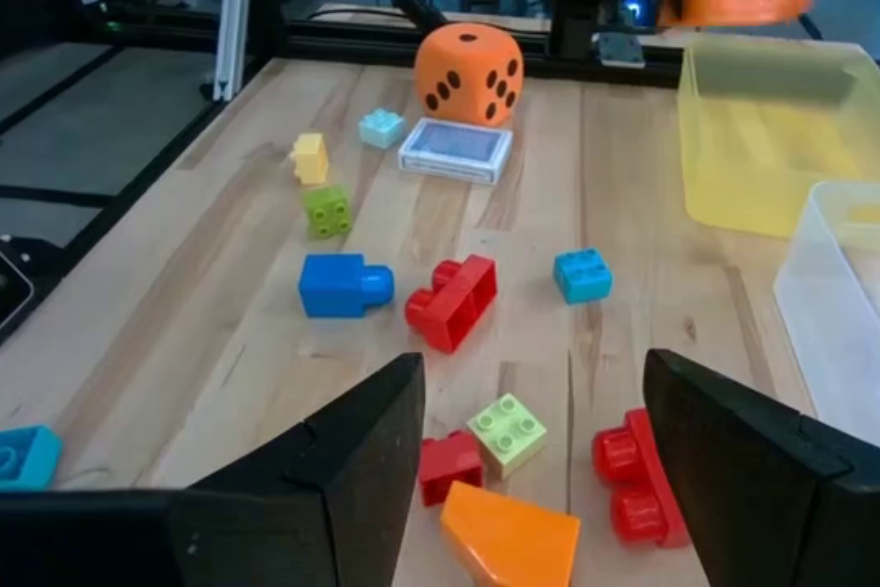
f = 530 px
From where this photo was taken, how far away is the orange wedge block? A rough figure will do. The camera is 24 centimeters from the orange wedge block.
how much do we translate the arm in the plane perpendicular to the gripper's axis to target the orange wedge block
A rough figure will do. 1 centimeter left and 13 centimeters down, then it's aligned.
